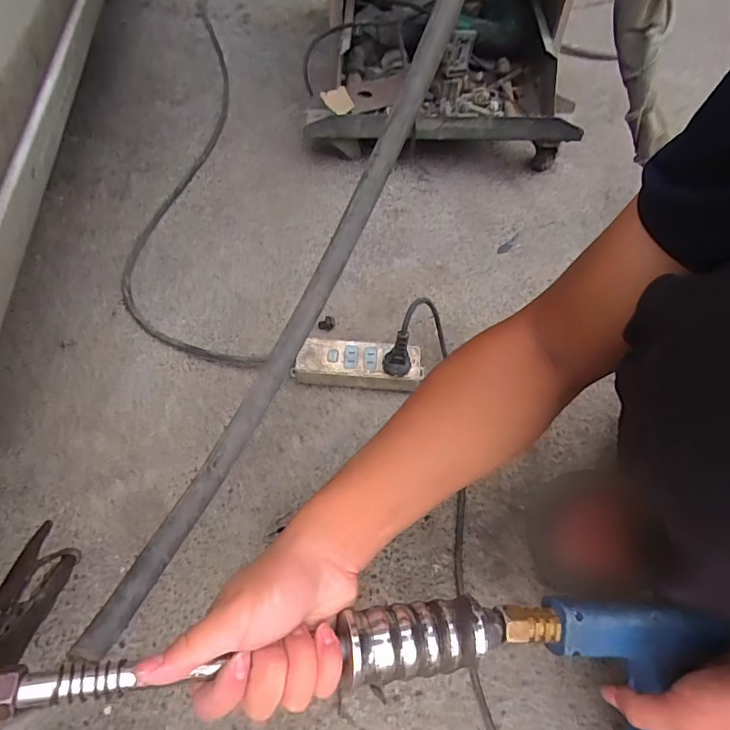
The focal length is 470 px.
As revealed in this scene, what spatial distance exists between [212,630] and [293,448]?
0.284 metres

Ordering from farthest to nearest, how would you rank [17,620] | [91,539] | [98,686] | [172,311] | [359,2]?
[359,2]
[172,311]
[91,539]
[17,620]
[98,686]

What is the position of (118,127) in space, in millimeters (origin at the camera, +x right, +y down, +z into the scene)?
(-452, -436, 862)

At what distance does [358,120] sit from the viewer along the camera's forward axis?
718mm

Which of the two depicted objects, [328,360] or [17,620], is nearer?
[17,620]

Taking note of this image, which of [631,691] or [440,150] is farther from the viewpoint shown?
[440,150]

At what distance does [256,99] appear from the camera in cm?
95.4

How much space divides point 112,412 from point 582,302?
1.752 feet

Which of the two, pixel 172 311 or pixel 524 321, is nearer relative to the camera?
pixel 524 321

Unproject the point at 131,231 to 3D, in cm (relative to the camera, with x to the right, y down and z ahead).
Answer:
(-36.7, -20.9, 73.8)

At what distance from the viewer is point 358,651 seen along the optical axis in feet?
1.004

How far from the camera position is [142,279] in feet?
2.245

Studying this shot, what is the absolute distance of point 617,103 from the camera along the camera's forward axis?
3.148 ft

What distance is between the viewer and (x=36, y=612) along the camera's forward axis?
0.356 m

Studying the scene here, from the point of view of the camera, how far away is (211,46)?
107.9cm

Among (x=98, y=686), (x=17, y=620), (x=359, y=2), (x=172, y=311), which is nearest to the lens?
(x=98, y=686)

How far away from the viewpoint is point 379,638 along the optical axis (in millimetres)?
313

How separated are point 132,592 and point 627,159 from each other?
96.0 cm

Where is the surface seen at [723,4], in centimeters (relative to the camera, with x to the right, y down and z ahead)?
(101.2, -101.6, 132.4)

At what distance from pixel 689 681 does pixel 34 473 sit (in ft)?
2.093

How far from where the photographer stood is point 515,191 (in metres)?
0.794

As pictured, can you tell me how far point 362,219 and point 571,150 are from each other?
608 millimetres

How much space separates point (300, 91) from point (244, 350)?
2.085 feet
